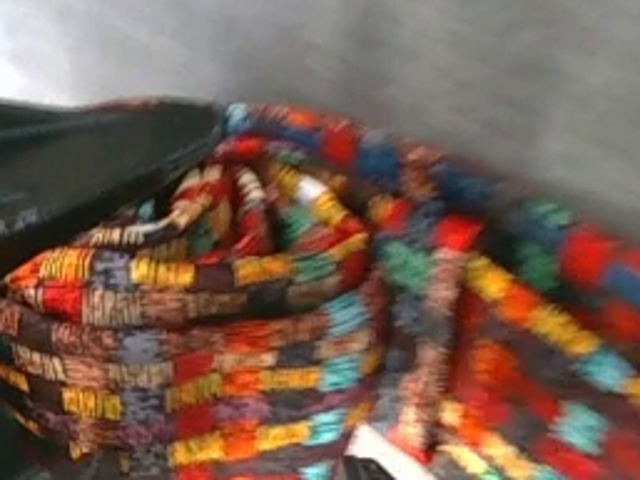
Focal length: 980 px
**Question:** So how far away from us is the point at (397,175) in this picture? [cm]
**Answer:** About 14.6 cm.

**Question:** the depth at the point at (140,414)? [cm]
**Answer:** About 14.0 cm.

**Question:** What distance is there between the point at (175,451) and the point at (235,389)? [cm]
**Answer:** About 1.4 cm.

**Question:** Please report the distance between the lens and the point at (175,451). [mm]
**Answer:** About 144 mm.

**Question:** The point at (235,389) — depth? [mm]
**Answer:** About 142 mm.

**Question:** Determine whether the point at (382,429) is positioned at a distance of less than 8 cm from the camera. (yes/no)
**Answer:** No.

